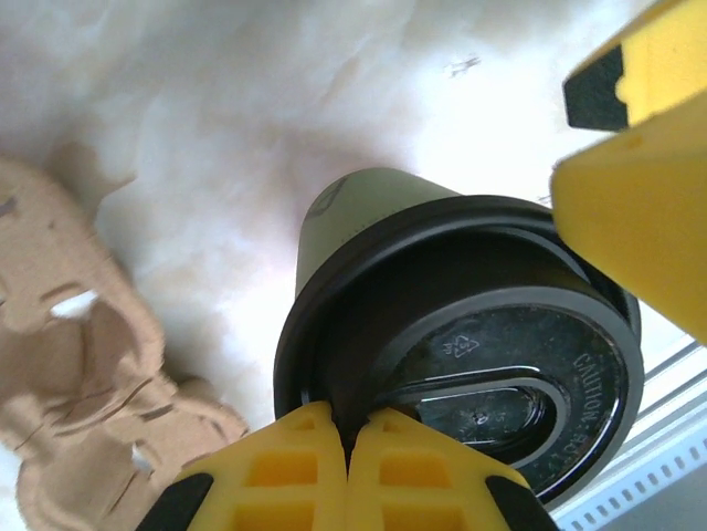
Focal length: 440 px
lens-to-round black plastic lid located at (497, 365) distance (centimetres): 8.6
point-to-point distance the round black plastic lid located at (497, 365)–the point at (407, 115) (centimetres): 12.5
camera range to the point at (198, 180) (centimetres): 17.8
lens-to-point at (467, 490) distance (centimetres): 6.1
the point at (407, 115) distance from viewpoint (centimetres): 18.0
d(the point at (579, 402), the point at (467, 490)) (centimetres): 4.9
